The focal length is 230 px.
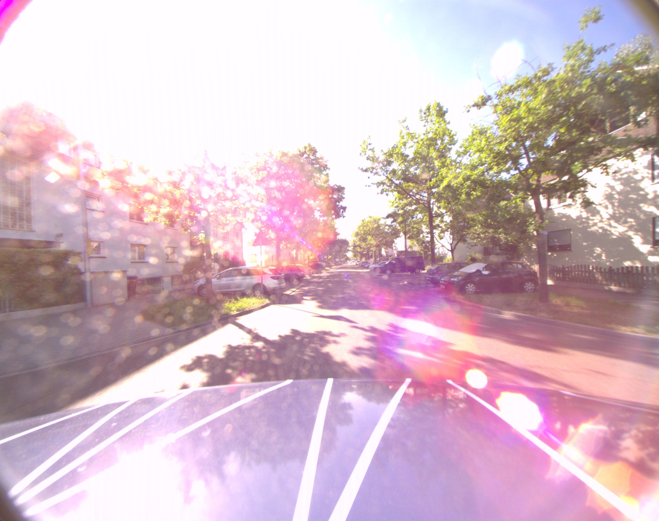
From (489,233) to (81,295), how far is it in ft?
71.0

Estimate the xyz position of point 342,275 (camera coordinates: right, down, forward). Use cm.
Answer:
(132, 142, 2672)

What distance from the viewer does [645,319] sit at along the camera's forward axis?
19.6 ft

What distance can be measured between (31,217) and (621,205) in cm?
2806

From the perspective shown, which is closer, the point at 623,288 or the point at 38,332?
the point at 38,332

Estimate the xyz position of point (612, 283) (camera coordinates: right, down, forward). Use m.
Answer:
(11.28, 0.81, 9.26)

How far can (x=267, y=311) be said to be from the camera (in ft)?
27.9

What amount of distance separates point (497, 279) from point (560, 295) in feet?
7.71

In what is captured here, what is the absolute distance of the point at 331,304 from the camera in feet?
30.1

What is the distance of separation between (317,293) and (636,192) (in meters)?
15.7

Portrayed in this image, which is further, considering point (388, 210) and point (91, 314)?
point (388, 210)

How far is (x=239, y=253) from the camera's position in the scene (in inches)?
1284

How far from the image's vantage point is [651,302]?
7.71 metres

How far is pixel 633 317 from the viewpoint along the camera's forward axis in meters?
6.09

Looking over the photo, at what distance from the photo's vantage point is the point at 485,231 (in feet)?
52.1

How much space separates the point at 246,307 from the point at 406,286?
425 inches

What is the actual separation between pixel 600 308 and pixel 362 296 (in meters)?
7.69

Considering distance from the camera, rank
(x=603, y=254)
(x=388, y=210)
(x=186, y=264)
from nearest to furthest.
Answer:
1. (x=603, y=254)
2. (x=186, y=264)
3. (x=388, y=210)

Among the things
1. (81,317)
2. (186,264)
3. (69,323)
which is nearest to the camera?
(69,323)

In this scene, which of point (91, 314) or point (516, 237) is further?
point (516, 237)

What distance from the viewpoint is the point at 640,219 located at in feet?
34.7

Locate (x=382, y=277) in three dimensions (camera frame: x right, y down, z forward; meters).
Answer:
(5.29, 1.43, 23.73)

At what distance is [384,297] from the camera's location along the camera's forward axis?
424 inches
